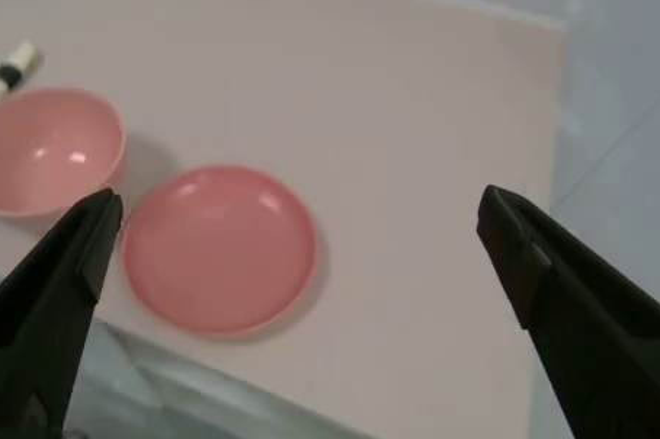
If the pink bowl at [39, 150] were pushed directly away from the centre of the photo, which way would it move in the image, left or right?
left

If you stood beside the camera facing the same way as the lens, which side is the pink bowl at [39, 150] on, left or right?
left

